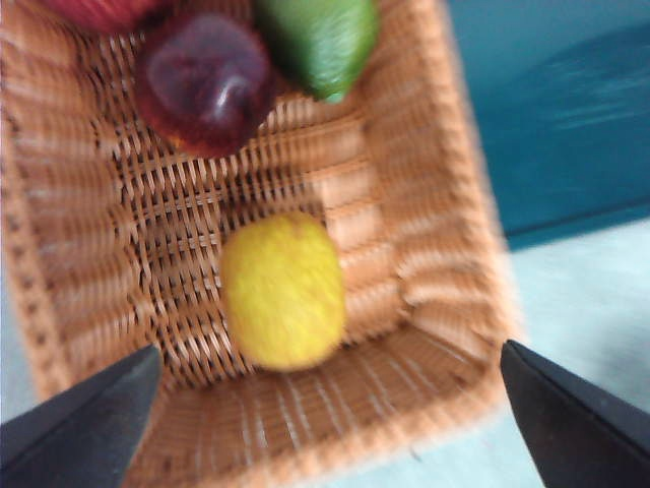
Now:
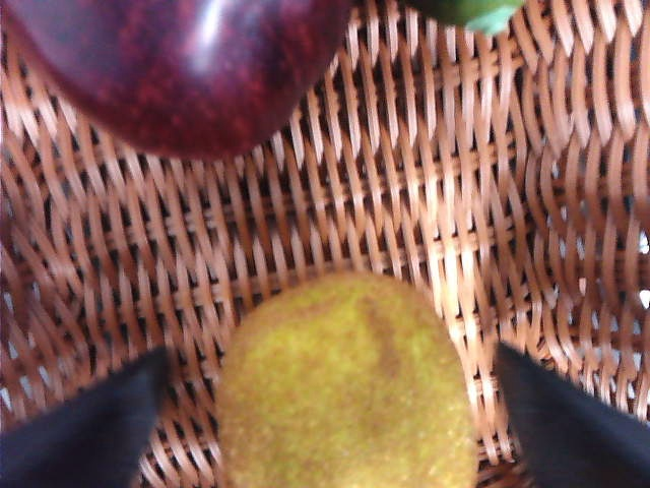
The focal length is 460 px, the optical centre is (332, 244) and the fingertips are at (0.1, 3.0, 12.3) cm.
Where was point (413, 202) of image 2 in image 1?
[315, 189]
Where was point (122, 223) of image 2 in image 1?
[162, 200]
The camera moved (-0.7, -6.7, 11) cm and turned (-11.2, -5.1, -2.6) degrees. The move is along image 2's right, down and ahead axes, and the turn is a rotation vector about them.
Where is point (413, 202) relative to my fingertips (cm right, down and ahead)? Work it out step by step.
Same point in image 1: (315, 189)
Lens distortion: small
With the camera's turn undone = (315, 189) rotated by (11.2, 5.1, 2.6) degrees = (361, 94)
Parallax in y = 94 - 202 = -108 px
Pixels from centre = 94 - 244 = -150 px
Depth = (focal length * move down - pixels from centre * move ahead) / parallax = (460 * (-6.7) - (-150) * 11) / (-108) = (-3082 - (-1650)) / (-108) = -1432 / (-108) = 13.3 cm
Right of the camera = (x - centre x) * depth / focal length = (413 - 332) * 13.3 / 460 = 2.3 cm
Down from the camera = (y - centre y) * depth / focal length = (202 - 244) * 13.3 / 460 = -1.2 cm
From the fingertips = (right, down, depth) - fingertips = (2.3, -1.2, 13.3) - (0.1, 3.0, 12.3) = (2.2, -4.2, 1.0) cm
Would closing now pinch that exact spot? no
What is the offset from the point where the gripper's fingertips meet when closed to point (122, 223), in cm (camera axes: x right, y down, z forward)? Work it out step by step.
Same point in image 1: (162, 200)
Lens distortion: small
With the camera's turn undone = (162, 200) rotated by (11.2, 5.1, 2.6) degrees = (206, 102)
Parallax in y = 102 - 223 = -121 px
Pixels from centre = 102 - 244 = -142 px
Depth = (focal length * move down - pixels from centre * move ahead) / parallax = (460 * (-6.7) - (-142) * 11) / (-121) = (-3082 - (-1562)) / (-121) = -1520 / (-121) = 12.6 cm
Right of the camera = (x - centre x) * depth / focal length = (122 - 332) * 12.6 / 460 = -5.8 cm
Down from the camera = (y - centre y) * depth / focal length = (223 - 244) * 12.6 / 460 = -0.6 cm
From the fingertips = (right, down, depth) - fingertips = (-5.8, -0.6, 12.6) - (0.1, 3.0, 12.3) = (-5.9, -3.6, 0.3) cm
Would closing now pinch that exact spot? no
